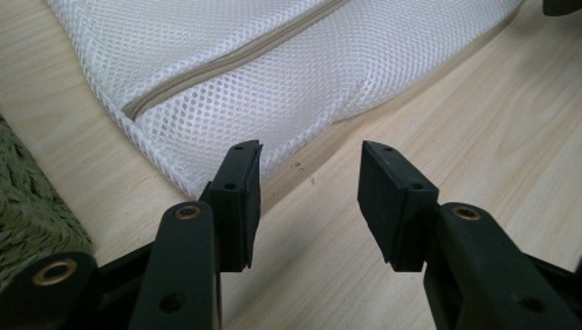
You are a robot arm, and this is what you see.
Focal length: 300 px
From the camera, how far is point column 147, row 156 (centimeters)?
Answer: 14.3cm
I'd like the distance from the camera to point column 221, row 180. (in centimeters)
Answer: 8.1cm
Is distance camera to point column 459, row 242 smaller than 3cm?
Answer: no
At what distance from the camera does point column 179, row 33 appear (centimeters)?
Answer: 17.8cm
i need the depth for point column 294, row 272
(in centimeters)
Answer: 12.7cm
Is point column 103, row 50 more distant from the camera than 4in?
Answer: yes
